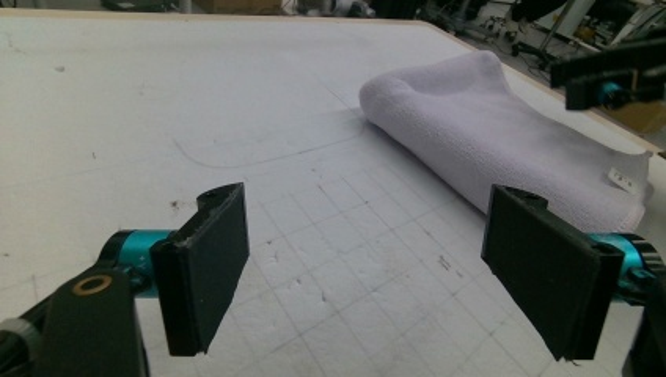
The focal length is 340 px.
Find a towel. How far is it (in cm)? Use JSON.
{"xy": [445, 106], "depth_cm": 26.3}
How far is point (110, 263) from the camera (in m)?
0.068
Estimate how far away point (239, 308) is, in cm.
14.1
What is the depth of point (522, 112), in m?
0.311
